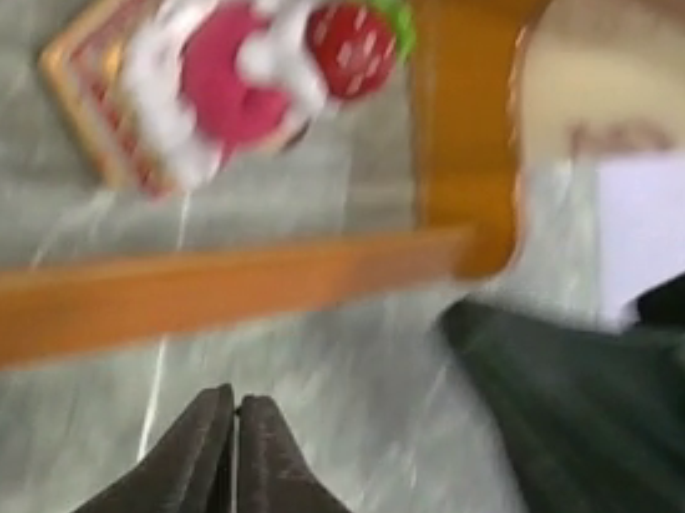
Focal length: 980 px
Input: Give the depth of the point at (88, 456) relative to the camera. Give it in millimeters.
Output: I'd say 230 mm.
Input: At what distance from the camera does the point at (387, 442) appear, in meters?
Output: Around 0.359 m.
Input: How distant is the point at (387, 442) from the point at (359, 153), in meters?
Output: Around 0.106 m.
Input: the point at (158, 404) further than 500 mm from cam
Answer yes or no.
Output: no
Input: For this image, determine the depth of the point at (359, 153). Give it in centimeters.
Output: That's 34.7 cm.
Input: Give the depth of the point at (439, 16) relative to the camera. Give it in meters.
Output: Approximately 0.378 m.
